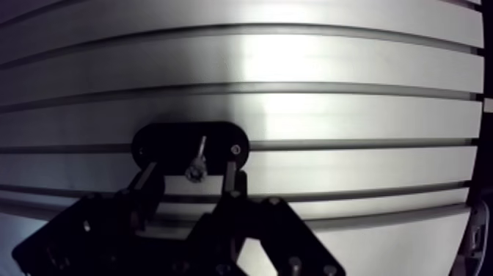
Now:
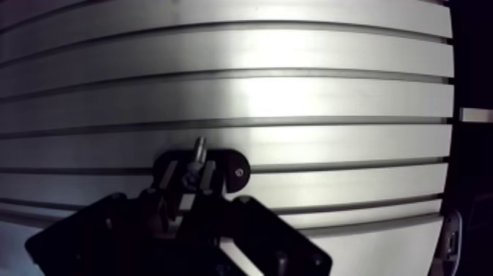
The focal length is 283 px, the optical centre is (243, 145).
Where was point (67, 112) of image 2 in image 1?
[45, 83]
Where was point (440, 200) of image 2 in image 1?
[467, 189]
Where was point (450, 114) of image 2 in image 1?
[481, 90]
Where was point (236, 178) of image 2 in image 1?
[232, 156]
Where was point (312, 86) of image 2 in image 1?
[324, 47]
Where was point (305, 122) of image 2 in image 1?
[316, 90]
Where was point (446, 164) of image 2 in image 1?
[475, 148]
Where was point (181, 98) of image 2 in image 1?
[168, 61]
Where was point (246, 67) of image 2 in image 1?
[244, 23]
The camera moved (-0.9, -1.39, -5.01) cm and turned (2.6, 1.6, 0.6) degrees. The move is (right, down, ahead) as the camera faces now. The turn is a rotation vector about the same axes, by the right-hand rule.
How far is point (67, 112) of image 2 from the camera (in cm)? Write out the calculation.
Match in image 1: (45, 83)
Lens distortion: too large to triangulate
Depth: about 28.5 cm
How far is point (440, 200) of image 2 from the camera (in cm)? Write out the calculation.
Match in image 1: (467, 189)
Lens distortion: too large to triangulate
Depth: about 30.1 cm
